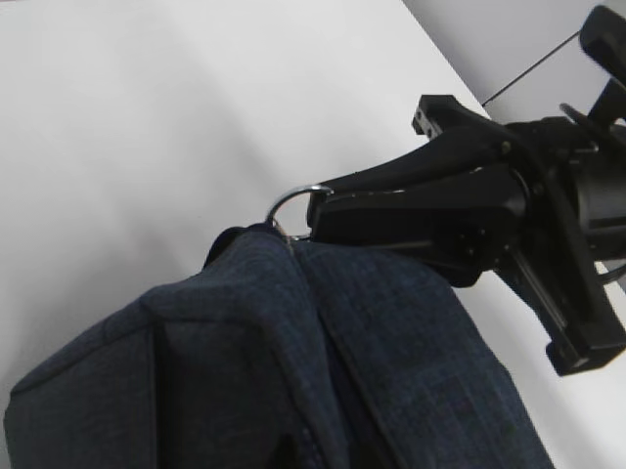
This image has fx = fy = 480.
From this vantage point, how far off is point (x=572, y=232), in cm? Number only.
Answer: 19.8
Report the depth value at point (x=37, y=318). Report lengths in cm. Number only.
Answer: 30.8
For point (x=85, y=75) and point (x=604, y=304), whose distance to the camera is larger?
Answer: point (x=85, y=75)
If I'm looking through this camera, how far away is point (x=93, y=243), in cm? Number only.
Answer: 34.4
